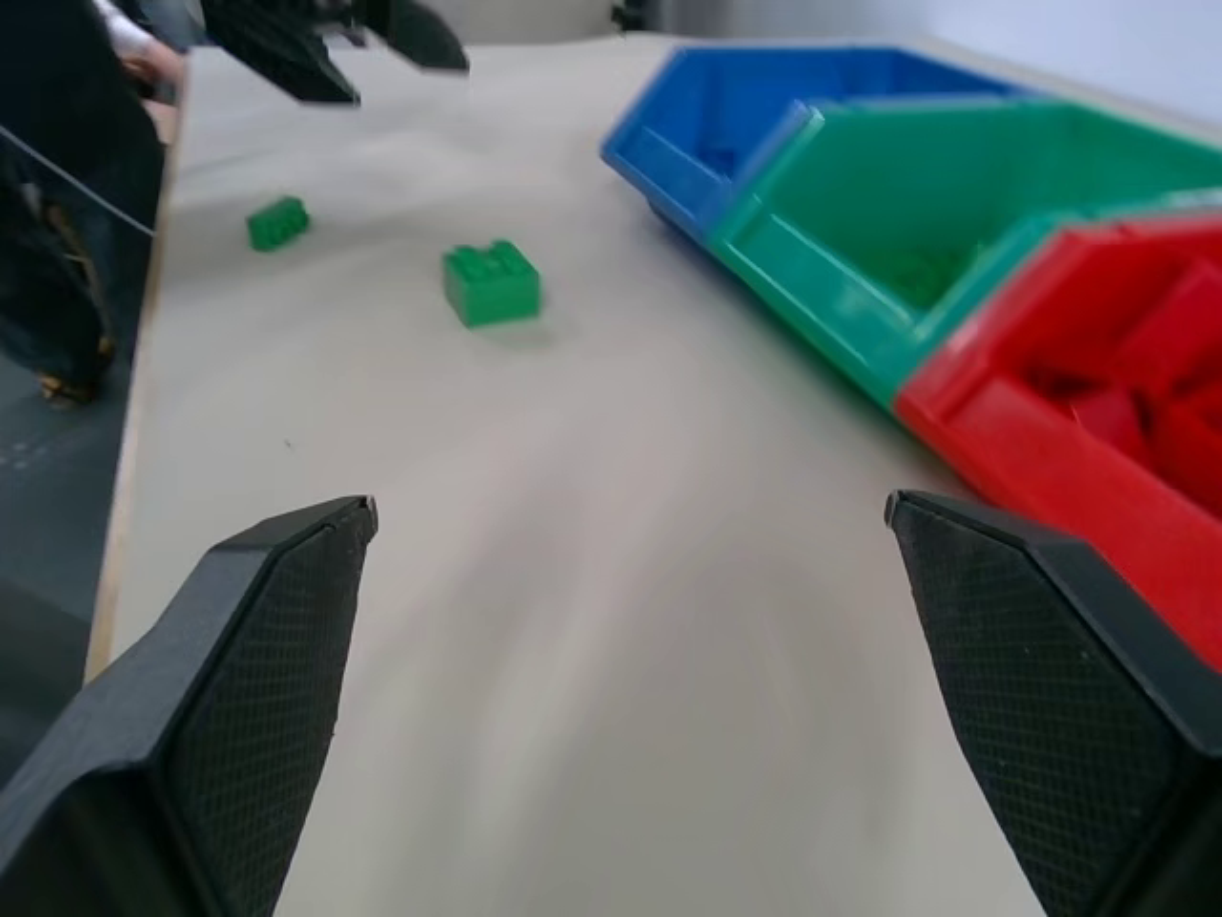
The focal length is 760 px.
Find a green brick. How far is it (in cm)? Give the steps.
Pixel: (493, 285)
Edges: (445, 290), (539, 275)
Apparent size = sqrt((539 - 445)^2 + (290 - 275)^2) = 95 px
Physical size: about 3.9 cm
Depth = focal length * physical size / apparent size = 760 * 3.9 / 95 = 31.2 cm
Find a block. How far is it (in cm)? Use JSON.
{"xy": [281, 220], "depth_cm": 34.1}
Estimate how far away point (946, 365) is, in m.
0.220
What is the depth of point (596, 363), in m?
0.283
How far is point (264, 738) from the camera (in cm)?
6.8
